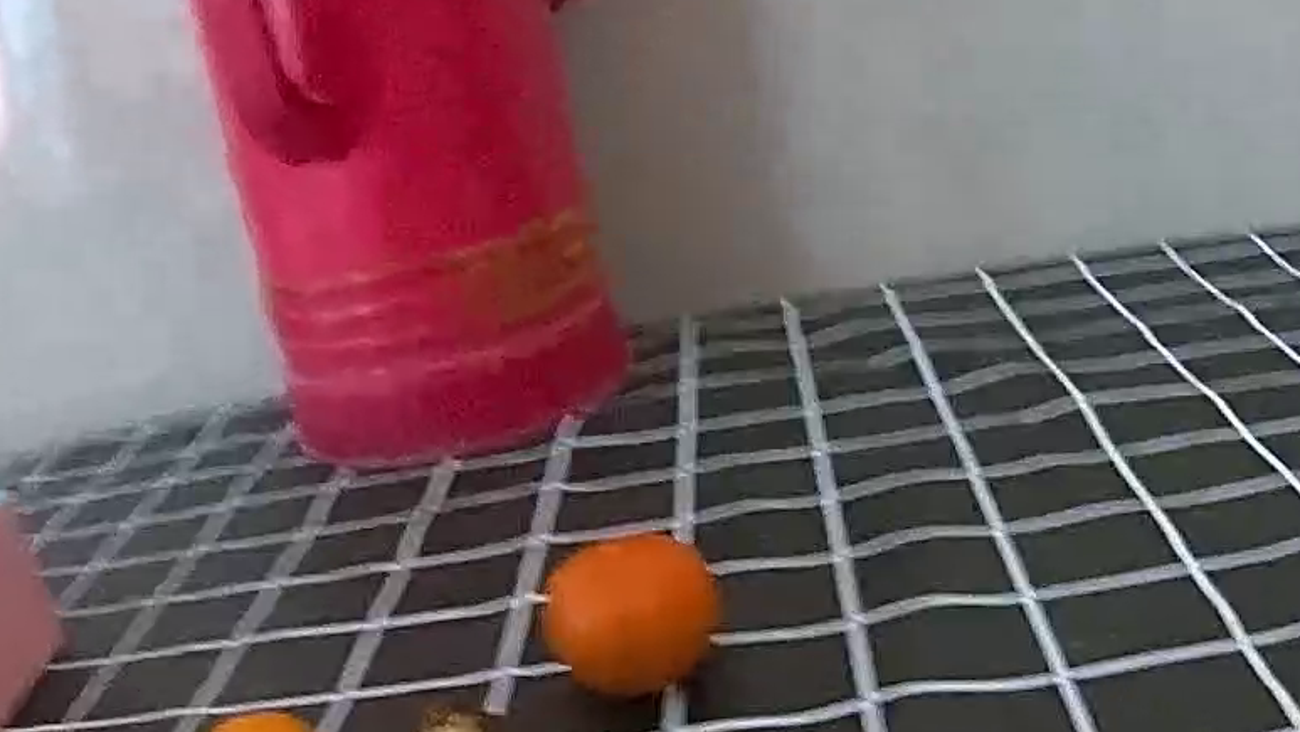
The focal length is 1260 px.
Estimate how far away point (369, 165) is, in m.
0.440
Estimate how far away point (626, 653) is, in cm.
29.0
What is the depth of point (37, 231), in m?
0.598
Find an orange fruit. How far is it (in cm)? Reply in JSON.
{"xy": [629, 615], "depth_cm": 28.8}
